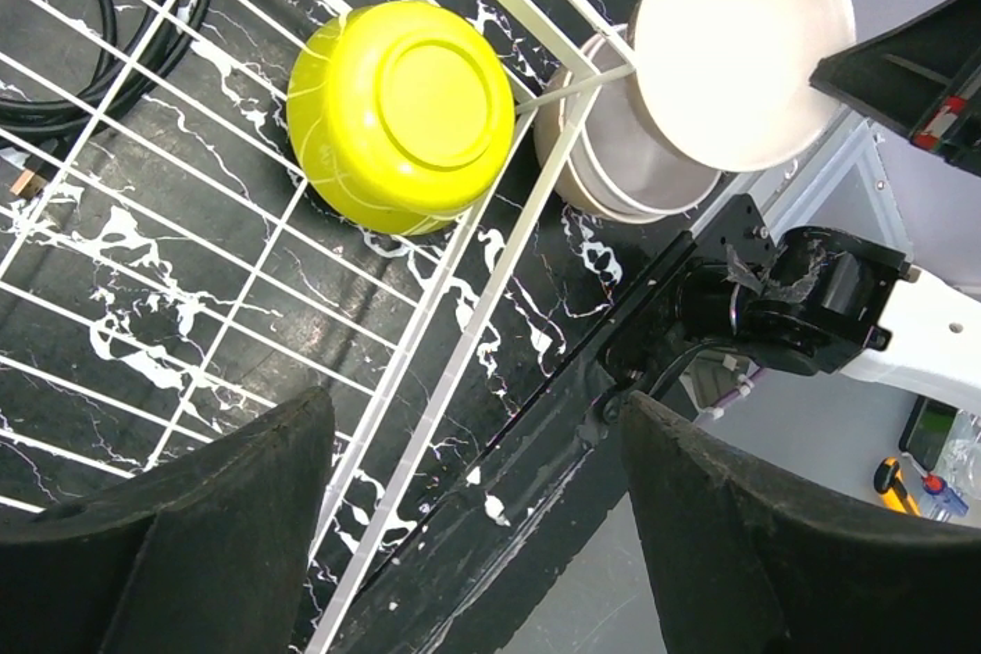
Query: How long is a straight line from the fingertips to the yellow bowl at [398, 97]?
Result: 0.162 m
